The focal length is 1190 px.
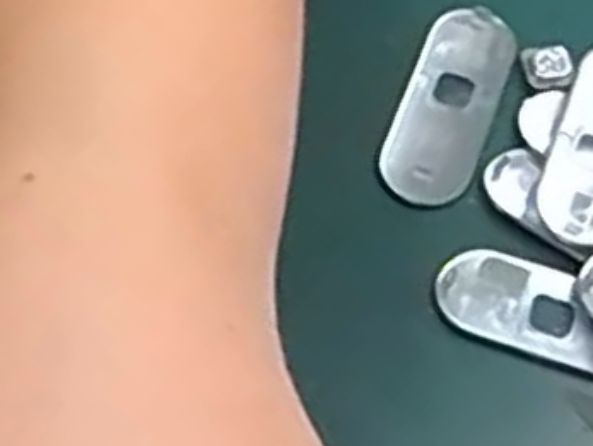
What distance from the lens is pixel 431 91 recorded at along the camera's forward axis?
0.831 ft

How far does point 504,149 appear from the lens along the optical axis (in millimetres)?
245

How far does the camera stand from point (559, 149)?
0.804 feet

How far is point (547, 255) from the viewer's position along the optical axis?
0.764 feet

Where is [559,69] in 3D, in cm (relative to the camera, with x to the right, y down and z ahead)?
(5.6, -3.3, 25.3)

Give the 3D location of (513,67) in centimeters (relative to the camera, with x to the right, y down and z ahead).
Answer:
(4.6, -3.3, 25.4)

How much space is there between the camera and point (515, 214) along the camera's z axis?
0.237 m

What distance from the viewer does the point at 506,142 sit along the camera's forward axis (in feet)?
0.807

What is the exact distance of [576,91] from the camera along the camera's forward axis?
251 mm

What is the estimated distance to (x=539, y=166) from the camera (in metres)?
0.244

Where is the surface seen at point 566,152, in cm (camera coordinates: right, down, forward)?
(5.5, -1.4, 24.5)

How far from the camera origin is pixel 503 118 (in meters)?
0.248
